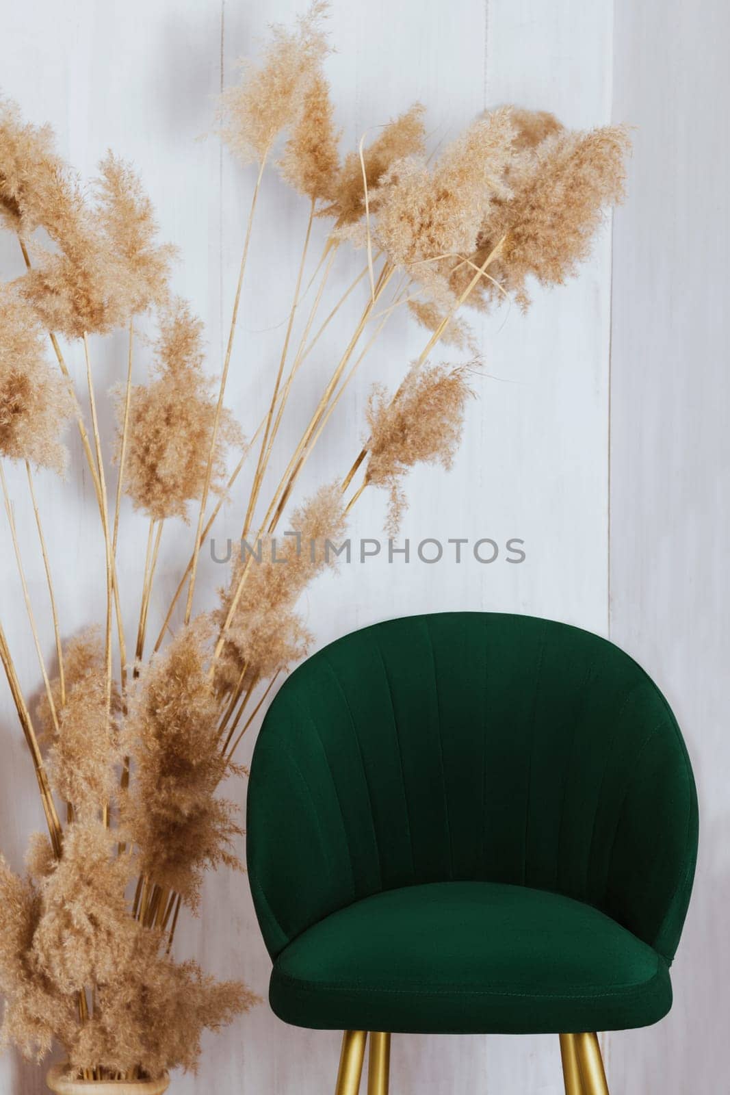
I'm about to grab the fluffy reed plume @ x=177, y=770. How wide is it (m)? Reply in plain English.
The fluffy reed plume @ x=177, y=770: about 0.13 metres.
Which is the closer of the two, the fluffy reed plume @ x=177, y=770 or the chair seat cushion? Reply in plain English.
The chair seat cushion.
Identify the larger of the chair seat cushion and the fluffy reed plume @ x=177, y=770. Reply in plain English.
That's the chair seat cushion.
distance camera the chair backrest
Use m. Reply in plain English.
It's about 1.99 metres away.
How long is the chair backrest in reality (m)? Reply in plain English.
Roughly 0.58 metres at its longest.
